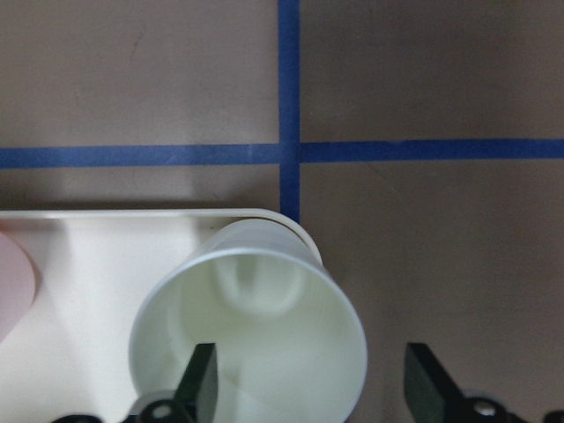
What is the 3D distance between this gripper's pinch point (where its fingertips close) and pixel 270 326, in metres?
0.06

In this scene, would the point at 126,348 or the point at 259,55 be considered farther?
the point at 126,348

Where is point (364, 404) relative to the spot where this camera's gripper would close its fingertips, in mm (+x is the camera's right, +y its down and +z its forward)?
(34, 54, 76)

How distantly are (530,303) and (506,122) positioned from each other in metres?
0.10

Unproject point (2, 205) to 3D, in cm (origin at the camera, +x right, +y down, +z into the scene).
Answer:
(-14.0, -0.4, 20.2)

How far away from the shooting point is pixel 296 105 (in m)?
0.20

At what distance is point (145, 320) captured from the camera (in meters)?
0.14

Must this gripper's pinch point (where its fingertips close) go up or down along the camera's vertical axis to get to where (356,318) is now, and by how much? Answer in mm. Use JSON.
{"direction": "up", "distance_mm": 24}

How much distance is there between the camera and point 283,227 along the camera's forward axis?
19.7 cm

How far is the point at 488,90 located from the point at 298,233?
116 mm

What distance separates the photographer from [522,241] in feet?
0.71

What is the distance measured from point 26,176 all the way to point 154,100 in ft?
0.24

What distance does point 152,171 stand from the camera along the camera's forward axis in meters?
0.20

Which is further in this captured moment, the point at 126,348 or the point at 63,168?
the point at 126,348

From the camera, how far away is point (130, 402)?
229 mm

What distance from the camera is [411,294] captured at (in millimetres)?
221

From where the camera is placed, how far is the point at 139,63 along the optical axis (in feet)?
0.62

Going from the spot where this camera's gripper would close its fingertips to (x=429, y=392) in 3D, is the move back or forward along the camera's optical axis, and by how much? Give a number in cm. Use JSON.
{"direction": "back", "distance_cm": 3.6}

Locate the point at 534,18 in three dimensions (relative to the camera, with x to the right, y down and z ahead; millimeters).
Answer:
(118, -92, 191)

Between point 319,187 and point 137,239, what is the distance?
96mm

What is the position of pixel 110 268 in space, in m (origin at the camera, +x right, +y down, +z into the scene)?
(-0.089, 0.028, 0.210)

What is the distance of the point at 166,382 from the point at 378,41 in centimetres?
17.2

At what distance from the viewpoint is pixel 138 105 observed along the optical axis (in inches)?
7.63

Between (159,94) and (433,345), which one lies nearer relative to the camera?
(159,94)

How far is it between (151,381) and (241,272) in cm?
8.0
